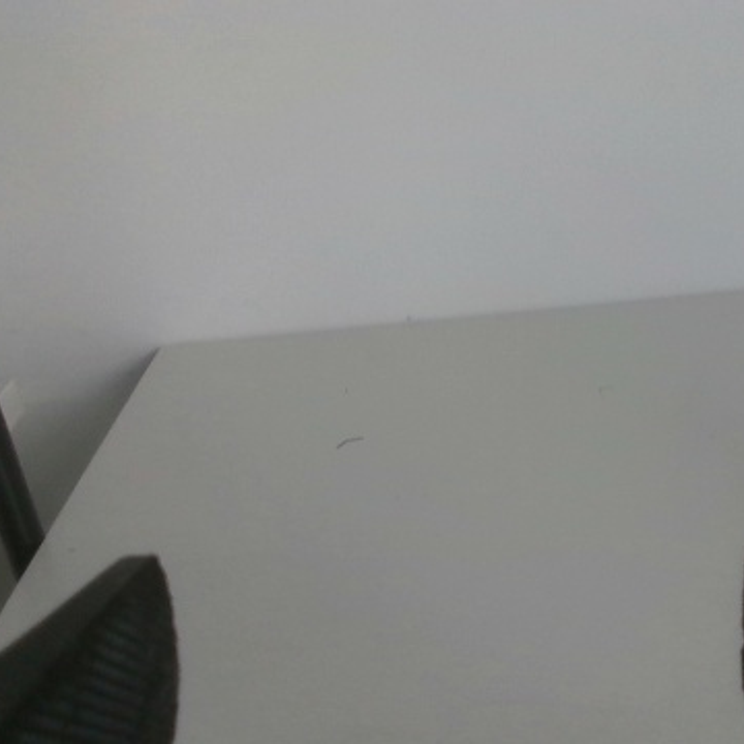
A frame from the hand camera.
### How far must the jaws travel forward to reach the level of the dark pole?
around 31.3 centimeters

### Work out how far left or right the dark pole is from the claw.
left: 21.6 centimeters

